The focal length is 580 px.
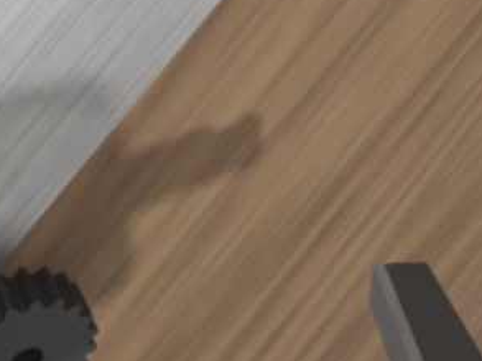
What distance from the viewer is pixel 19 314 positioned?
0.456ft

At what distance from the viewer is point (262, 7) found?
5.82 inches

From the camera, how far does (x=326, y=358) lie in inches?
10.47

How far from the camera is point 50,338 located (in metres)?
0.149

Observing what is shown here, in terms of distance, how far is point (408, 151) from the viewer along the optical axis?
0.723 ft
